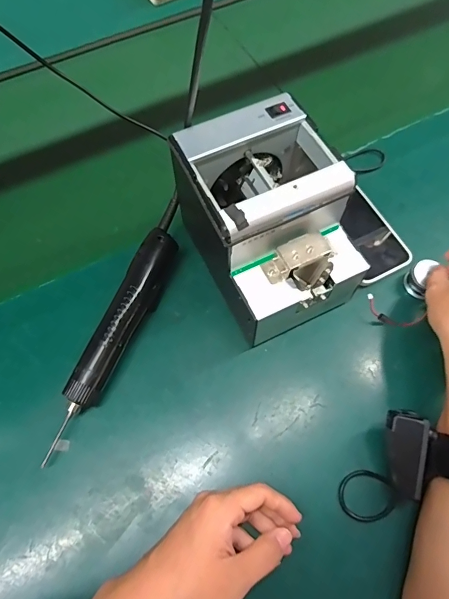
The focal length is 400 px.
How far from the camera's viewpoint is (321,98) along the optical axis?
61.2 centimetres

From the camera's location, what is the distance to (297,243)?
0.362 m

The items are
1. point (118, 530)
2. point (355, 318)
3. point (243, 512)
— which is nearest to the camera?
point (243, 512)

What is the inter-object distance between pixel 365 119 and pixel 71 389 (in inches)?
21.54

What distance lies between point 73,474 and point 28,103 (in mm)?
562

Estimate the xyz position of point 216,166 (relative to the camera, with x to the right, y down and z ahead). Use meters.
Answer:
(-0.007, -0.125, 0.373)

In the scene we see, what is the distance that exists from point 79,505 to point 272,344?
24.5 centimetres

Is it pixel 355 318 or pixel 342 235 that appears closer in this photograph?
pixel 342 235

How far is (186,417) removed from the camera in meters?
0.401

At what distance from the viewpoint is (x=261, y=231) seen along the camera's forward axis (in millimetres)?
338

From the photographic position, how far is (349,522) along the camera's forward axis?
35.6 cm

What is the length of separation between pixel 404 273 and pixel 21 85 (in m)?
0.642

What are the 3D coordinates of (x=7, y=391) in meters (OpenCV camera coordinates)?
(-0.228, 0.097, 0.414)

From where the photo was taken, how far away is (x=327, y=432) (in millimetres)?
393

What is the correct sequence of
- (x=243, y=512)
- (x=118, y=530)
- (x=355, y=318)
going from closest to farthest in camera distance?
(x=243, y=512), (x=118, y=530), (x=355, y=318)

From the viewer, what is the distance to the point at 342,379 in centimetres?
41.2

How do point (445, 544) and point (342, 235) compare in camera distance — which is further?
point (342, 235)

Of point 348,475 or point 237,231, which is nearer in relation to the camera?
point 237,231

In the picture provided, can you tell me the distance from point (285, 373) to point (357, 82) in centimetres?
48.1

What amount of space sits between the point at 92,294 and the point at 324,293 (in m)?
0.263

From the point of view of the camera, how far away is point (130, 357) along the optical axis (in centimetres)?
42.6

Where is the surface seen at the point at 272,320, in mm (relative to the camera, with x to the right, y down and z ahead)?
(53, 24, 435)

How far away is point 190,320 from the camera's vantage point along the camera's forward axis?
44.2 centimetres
